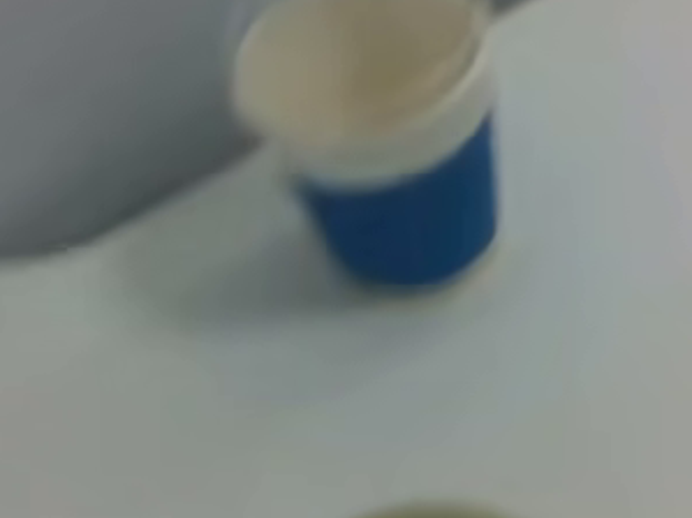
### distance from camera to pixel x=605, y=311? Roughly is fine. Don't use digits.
Forty-three centimetres.

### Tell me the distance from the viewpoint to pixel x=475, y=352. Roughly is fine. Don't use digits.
Forty-three centimetres.

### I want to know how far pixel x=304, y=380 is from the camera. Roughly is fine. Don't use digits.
Forty-three centimetres.

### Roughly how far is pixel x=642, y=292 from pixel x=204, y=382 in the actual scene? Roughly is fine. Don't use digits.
Fourteen centimetres.

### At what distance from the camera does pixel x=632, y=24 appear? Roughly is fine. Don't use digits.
Fifty-three centimetres.

